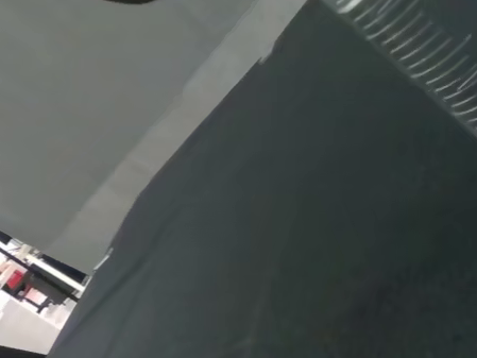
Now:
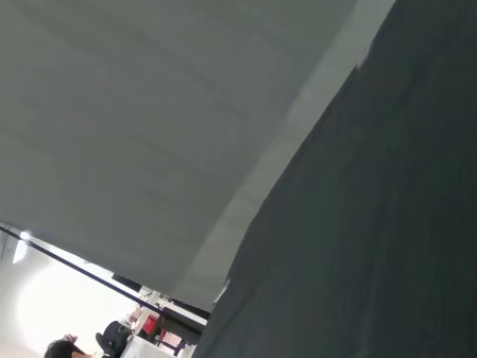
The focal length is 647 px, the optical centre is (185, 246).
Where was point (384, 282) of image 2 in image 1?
[275, 278]
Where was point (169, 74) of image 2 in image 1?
[70, 28]
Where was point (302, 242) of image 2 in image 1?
[194, 225]
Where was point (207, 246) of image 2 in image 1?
[87, 209]
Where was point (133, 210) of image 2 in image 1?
[14, 162]
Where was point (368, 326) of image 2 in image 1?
[257, 317]
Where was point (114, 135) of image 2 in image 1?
[3, 80]
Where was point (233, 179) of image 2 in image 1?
[122, 145]
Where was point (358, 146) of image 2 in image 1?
[258, 142]
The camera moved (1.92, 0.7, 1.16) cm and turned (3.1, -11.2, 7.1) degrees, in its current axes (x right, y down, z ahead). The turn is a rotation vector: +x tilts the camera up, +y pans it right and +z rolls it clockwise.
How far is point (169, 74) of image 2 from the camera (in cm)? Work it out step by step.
Match in image 1: (70, 28)
Lens distortion: small
Without the rotation = (70, 28) rotated by (-3.1, 11.2, -7.1) degrees = (175, 78)
Shift in x = 175 - 169 = 6 px, too small to triangulate
Depth by eye ~ 164.7 cm
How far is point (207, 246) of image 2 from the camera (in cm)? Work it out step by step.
Match in image 1: (87, 209)
Lens distortion: small
Without the rotation = (87, 209) rotated by (-3.1, 11.2, -7.1) degrees = (212, 249)
Shift in x = 212 - 207 = 5 px, too small to triangulate
Depth by eye ~ 214.0 cm
